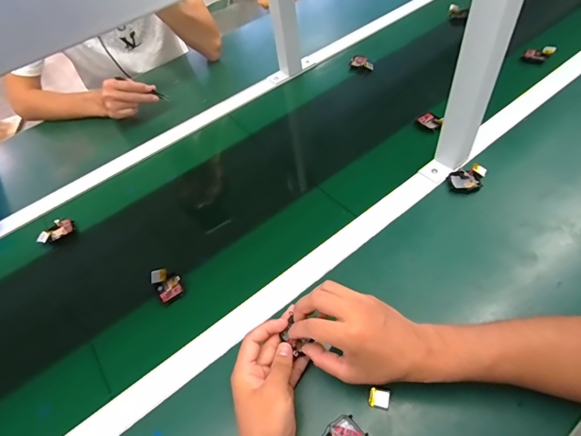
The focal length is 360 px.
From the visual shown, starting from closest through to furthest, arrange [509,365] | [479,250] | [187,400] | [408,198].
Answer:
[509,365]
[187,400]
[479,250]
[408,198]

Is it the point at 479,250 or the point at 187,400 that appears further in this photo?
the point at 479,250

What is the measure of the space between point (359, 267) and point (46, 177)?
662 mm

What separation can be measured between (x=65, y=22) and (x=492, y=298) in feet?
1.628

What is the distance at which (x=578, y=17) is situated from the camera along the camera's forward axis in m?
0.787

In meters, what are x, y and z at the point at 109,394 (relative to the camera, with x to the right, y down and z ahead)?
(-0.218, 0.214, 0.430)

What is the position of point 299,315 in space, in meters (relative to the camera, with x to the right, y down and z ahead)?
(0.010, 0.104, 0.377)

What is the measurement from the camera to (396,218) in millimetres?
532

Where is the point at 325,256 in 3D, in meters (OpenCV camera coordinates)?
(0.051, 0.056, 0.520)

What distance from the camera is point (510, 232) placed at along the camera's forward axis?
0.490 metres

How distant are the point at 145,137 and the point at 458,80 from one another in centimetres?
63.4

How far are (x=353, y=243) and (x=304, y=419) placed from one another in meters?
0.237

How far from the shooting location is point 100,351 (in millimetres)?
464

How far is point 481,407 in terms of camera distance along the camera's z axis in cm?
37.3

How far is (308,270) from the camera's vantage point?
0.515 meters

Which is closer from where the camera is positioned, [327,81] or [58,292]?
[58,292]

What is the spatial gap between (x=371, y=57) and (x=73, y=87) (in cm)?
79.0

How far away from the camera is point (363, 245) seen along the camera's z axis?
0.515m

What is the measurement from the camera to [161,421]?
1.333 ft

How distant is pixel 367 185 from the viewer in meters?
0.747

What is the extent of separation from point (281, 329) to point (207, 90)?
655mm

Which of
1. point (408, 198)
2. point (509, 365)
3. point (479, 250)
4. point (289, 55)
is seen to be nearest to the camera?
point (509, 365)

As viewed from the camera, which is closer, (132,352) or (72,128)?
(132,352)
